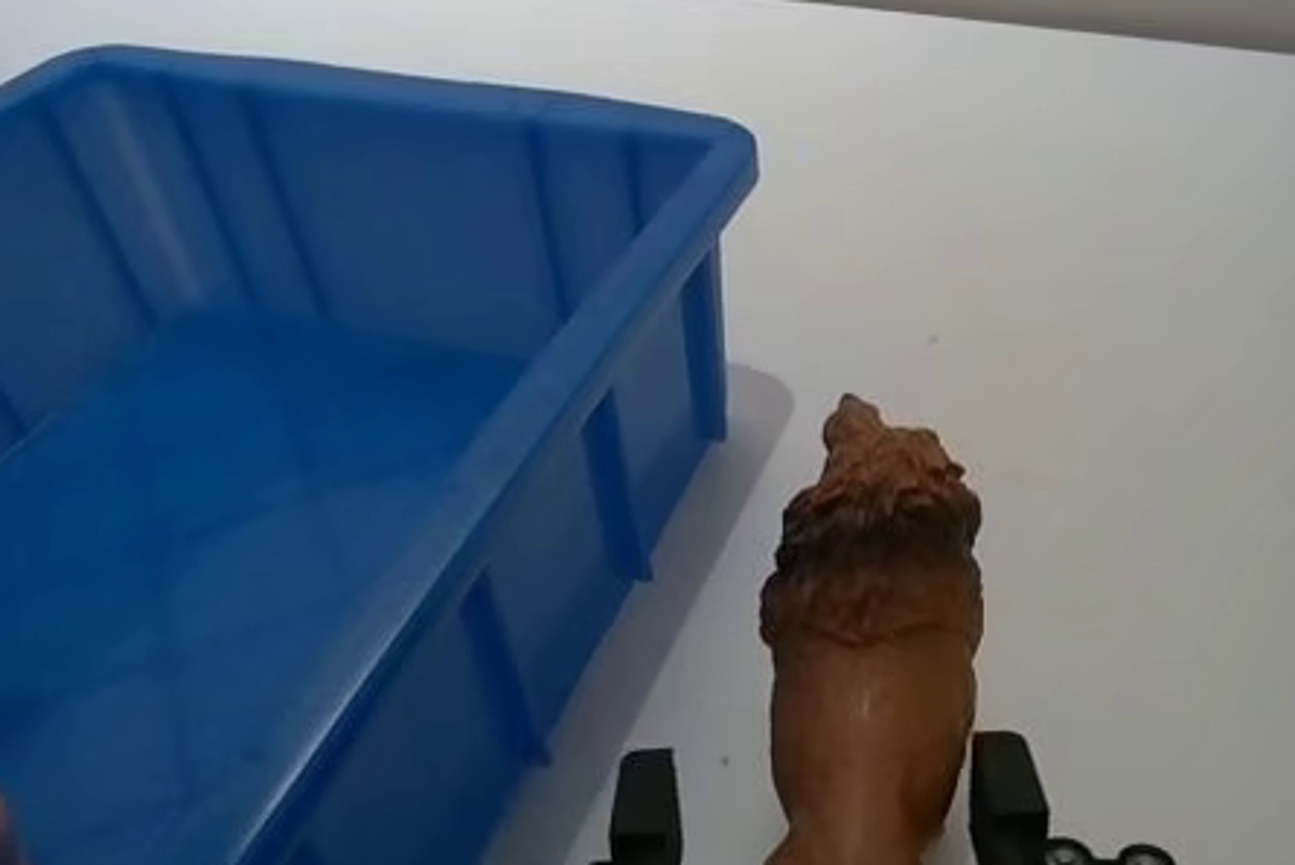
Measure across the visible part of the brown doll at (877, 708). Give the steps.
Actual size: about 3.1 cm
Edges: (771, 707), (972, 709)
Apparent size = sqrt((972 - 771)^2 + (709 - 707)^2) = 201 px
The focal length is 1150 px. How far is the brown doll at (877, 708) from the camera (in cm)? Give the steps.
Depth = focal length * actual size / apparent size = 1150 * 3.1 / 201 = 17.7 cm
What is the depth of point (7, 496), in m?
0.262
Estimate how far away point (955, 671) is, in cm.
17.6
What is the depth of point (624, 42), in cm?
45.0
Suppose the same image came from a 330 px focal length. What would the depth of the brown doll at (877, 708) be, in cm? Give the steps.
Depth = focal length * actual size / apparent size = 330 * 3.1 / 201 = 5.1 cm
